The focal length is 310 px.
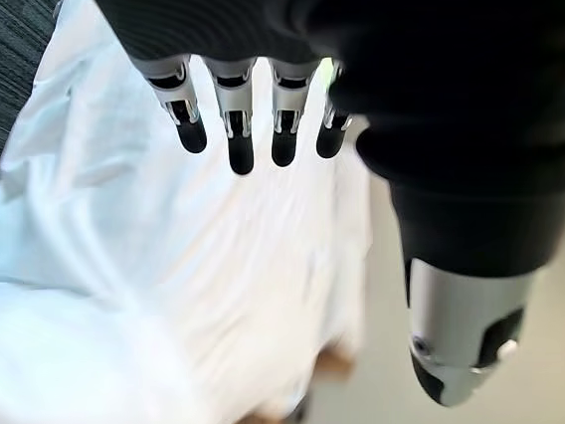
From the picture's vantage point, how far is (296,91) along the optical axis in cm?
14.9

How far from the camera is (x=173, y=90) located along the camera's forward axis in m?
0.127

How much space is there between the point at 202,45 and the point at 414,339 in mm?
105

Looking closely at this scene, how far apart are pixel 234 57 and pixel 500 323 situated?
97 millimetres

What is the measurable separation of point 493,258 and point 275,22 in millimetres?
68

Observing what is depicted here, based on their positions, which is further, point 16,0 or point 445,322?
point 16,0

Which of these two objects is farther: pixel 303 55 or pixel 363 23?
pixel 303 55

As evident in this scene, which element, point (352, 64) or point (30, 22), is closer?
point (352, 64)

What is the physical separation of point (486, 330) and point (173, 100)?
13.8 centimetres

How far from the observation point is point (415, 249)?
0.078 meters

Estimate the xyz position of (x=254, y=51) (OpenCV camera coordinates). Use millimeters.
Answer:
(-7, -39, 78)

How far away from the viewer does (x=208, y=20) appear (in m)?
0.069

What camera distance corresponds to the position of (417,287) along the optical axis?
0.086 metres

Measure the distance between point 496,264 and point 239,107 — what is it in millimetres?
130

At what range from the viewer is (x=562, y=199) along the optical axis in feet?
0.189

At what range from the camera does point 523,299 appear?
0.075m

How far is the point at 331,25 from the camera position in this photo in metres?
0.055

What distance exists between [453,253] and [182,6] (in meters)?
0.080

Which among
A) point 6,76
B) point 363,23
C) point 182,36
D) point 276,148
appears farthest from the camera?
point 6,76

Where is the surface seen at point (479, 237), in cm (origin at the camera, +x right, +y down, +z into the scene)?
(4.2, 0.5, 6.5)

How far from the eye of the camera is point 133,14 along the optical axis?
0.235 ft

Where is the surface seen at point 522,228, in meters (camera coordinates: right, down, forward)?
(0.047, 0.003, 0.061)

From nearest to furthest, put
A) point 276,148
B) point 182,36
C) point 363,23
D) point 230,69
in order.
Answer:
point 363,23, point 182,36, point 230,69, point 276,148
